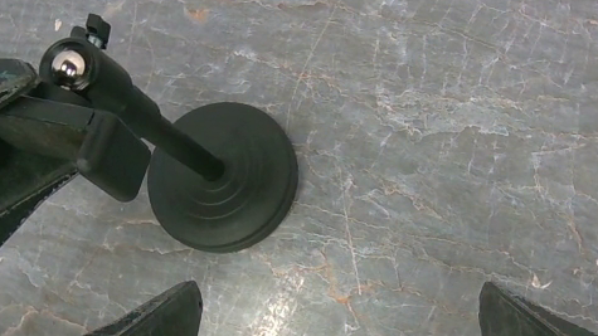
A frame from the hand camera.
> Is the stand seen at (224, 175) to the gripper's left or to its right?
Left.
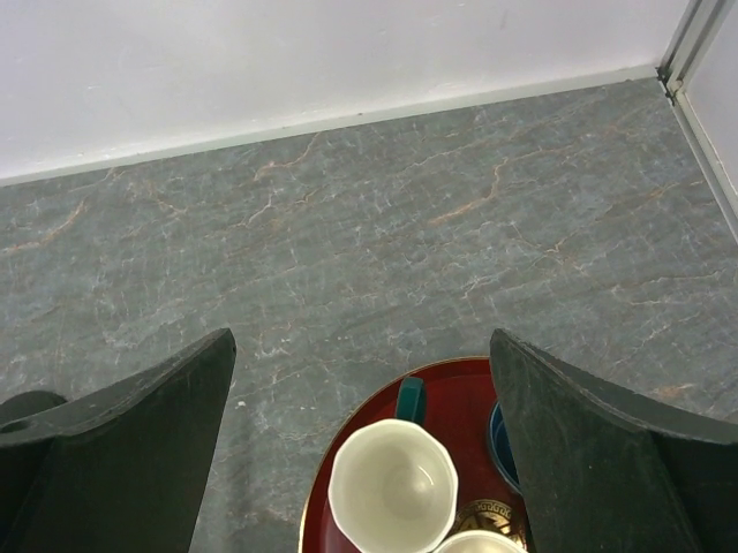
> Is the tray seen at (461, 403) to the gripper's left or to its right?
Right.
